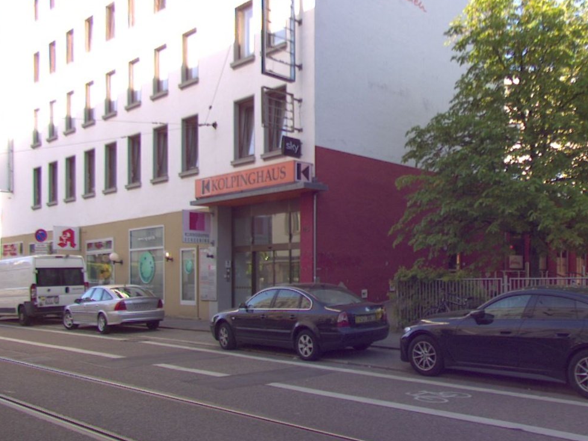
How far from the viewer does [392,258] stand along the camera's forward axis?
19.8 meters

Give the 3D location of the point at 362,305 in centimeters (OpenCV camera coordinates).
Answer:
(135, 165, 1182)

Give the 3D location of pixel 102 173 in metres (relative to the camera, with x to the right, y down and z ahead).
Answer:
(-8.35, -1.95, 28.43)

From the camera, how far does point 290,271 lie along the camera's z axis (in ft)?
62.1

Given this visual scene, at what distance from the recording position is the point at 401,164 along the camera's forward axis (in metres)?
17.5

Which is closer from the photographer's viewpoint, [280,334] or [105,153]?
[280,334]

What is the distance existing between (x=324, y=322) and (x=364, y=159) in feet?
29.1

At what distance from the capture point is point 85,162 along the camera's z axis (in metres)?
29.9

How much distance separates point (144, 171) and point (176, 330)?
8.56 meters

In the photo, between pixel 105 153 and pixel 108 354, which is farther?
pixel 105 153

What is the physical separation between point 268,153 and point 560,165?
900 cm

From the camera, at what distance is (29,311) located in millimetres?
22703

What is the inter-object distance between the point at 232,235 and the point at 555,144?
11504 millimetres

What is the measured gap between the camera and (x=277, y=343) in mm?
12288

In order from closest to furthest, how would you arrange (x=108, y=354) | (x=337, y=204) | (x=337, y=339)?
(x=337, y=339) < (x=108, y=354) < (x=337, y=204)

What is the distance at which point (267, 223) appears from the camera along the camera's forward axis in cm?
2267

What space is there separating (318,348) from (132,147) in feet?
58.0

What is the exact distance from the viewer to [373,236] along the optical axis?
19.2 meters

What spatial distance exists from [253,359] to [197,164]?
13146 mm

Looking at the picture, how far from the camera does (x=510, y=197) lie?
14.5 meters

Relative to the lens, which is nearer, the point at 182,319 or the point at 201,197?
the point at 201,197

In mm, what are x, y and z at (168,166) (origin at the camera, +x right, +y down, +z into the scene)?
(-4920, -2032, 25332)

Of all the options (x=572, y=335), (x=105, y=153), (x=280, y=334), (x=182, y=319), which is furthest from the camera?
(x=105, y=153)
